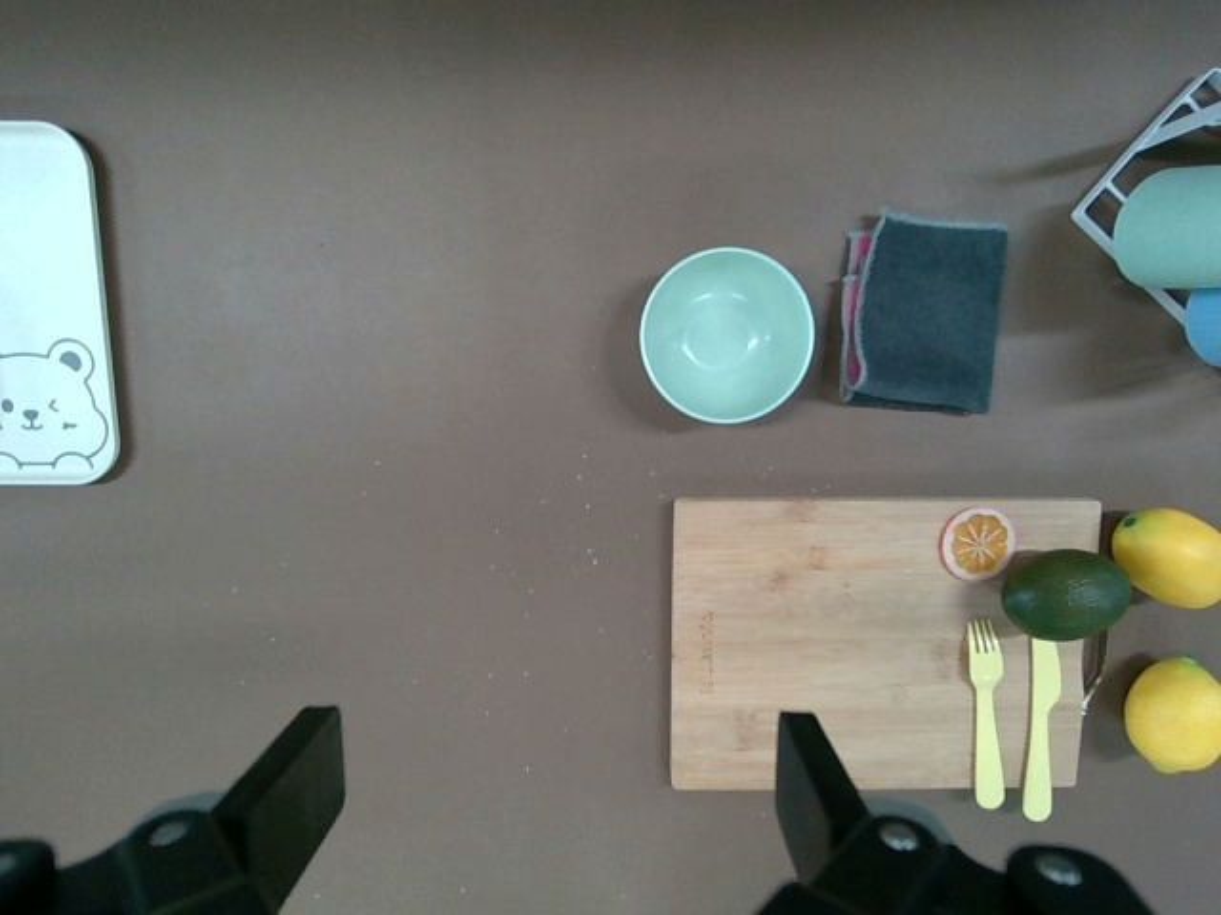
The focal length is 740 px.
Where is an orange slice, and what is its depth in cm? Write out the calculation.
Position in the image: (981, 538)
Opposite edges: (941, 544), (1015, 544)
Apparent span = 1015 - 941 = 74 px
Actual span ~ 5.7 cm
Depth = focal length * actual span / apparent span = 740 * 5.7 / 74 = 57.0 cm
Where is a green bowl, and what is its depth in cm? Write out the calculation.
Position in the image: (727, 325)
Opposite edges: (726, 248), (726, 422)
Apparent span = 422 - 248 = 174 px
Actual span ~ 12.2 cm
Depth = focal length * actual span / apparent span = 740 * 12.2 / 174 = 51.9 cm
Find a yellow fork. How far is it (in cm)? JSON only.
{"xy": [985, 656], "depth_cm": 57.0}
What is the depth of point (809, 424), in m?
0.571
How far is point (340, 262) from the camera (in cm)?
55.8
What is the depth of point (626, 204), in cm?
55.1
